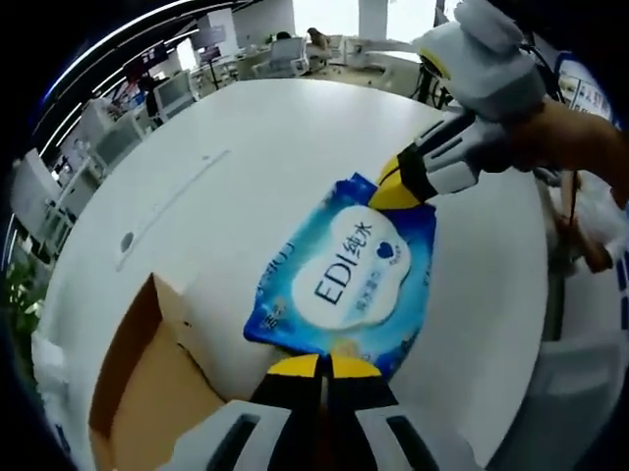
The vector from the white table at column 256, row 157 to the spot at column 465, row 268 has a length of 0.33 meters.
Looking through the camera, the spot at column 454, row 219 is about 0.22 meters away.
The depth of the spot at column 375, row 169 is 0.26 meters.
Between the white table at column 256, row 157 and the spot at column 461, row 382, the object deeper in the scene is the white table at column 256, row 157.
